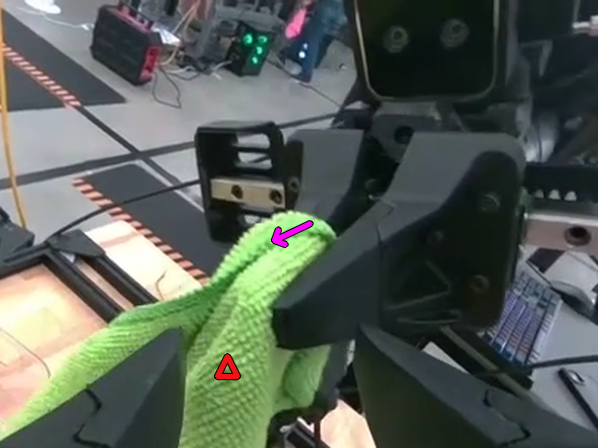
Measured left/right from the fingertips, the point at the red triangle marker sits 0.011m left.
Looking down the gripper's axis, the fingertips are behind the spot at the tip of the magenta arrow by 0.025m.
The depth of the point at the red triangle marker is 0.109m.
